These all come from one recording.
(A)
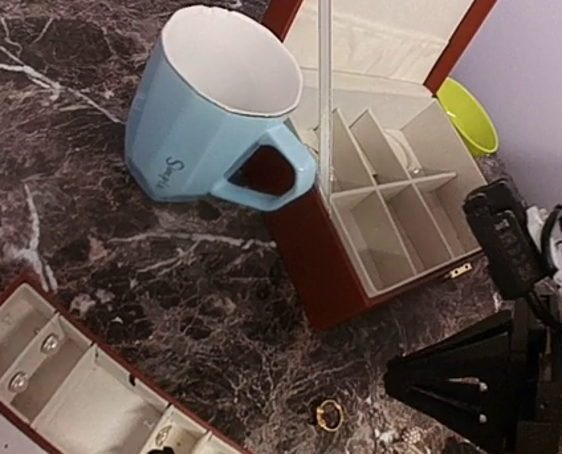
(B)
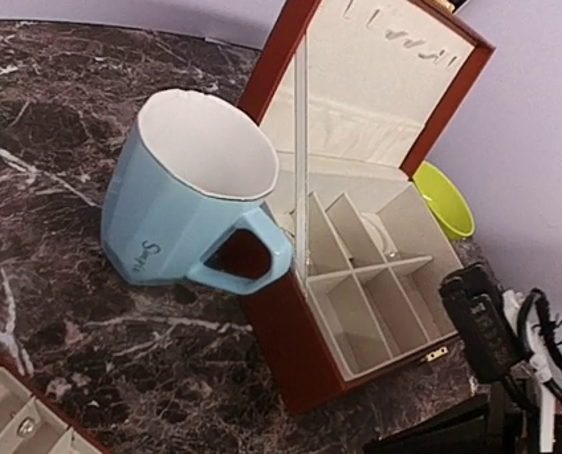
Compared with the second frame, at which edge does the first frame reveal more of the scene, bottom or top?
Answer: bottom
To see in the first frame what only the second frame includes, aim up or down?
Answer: up
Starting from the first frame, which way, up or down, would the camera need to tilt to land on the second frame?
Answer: up
